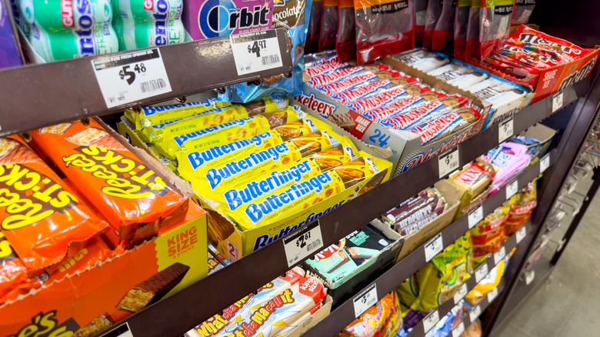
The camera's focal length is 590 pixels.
Which is nearer in depth, the orange packaging at 108,175 or the point at 304,279? Answer: The orange packaging at 108,175, by the look of it.
From this vantage point, how far off is the yellow packaging at 228,132 (inches)? Answer: The yellow packaging at 228,132 sits about 27.1 in away.
Figure out whether the point at 167,113 or the point at 250,273 is nearer the camera. Answer: The point at 250,273 is the nearer one.
Give an estimate of the distance between the point at 167,113 and the yellow packaging at 228,132. Measure in inches. Answer: It's about 3.0 in.
Find the distance between the point at 43,258 and the camera. Measure in inches. Answer: Roughly 16.7 in from the viewpoint.
Now find how far the orange packaging at 108,175 is from the point at 43,258. Measure in inches. Answer: 3.4 in or so.
